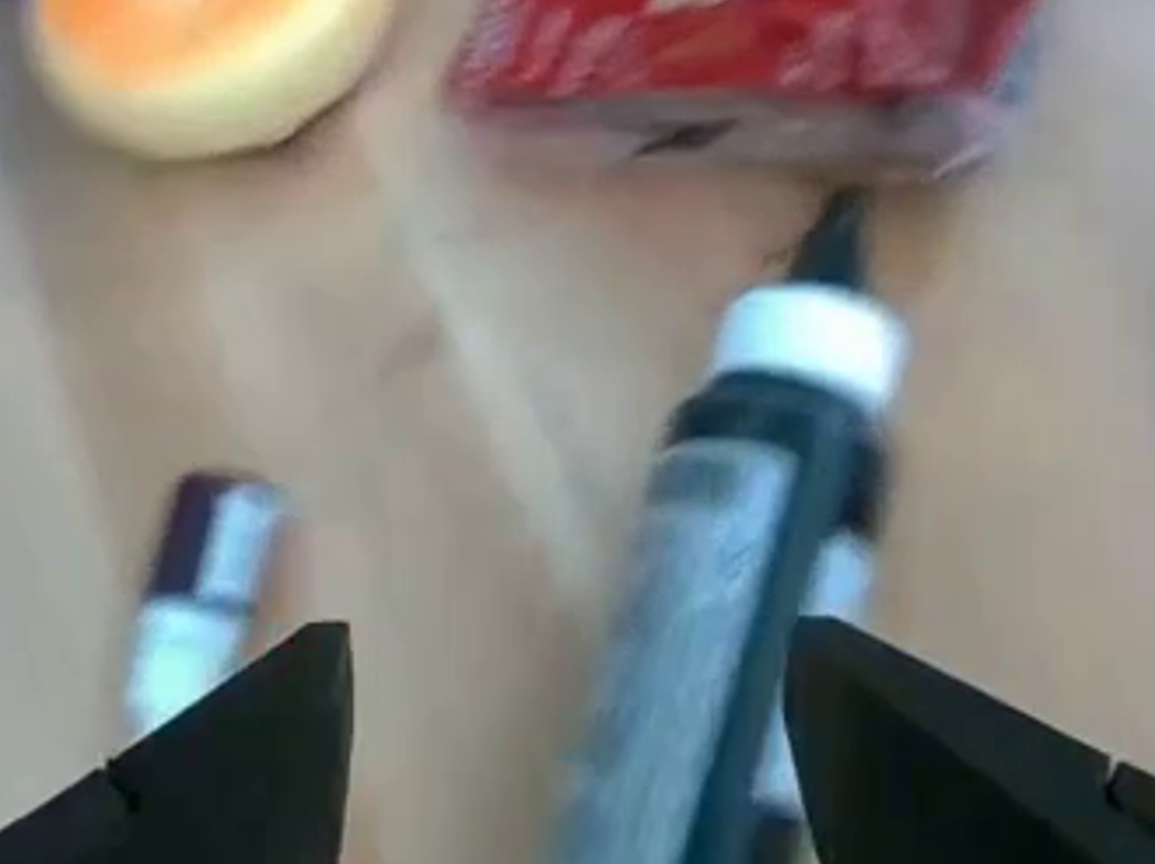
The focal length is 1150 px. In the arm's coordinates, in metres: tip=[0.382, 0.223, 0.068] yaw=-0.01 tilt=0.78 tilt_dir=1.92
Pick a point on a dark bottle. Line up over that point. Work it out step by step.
Dark bottle: pixel (719, 690)
Where the gripper would land: (675, 752)
Offset right in the picture: about 0.006 m
Offset up in the picture: about 0.008 m
Picture right, in the arm's axes = (cos(yaw), sin(yaw)) = (cos(-0.01), sin(-0.01)) = (1.000, -0.010)
Picture up, in the arm's axes = (-sin(yaw), cos(yaw)) = (0.010, 1.000)
Move = offset right * picture right + offset up * picture up = 0.006 * (1.000, -0.010) + 0.008 * (0.010, 1.000) = (0.006, 0.008) m
New position = tip + move = (0.382, 0.223) + (0.006, 0.008) = (0.388, 0.231) m
Length of the move = sqrt(0.006^2 + 0.008^2) = 0.010 m
Lined up before the move (within 0.02 m)? 0.010 < 0.02, so yes
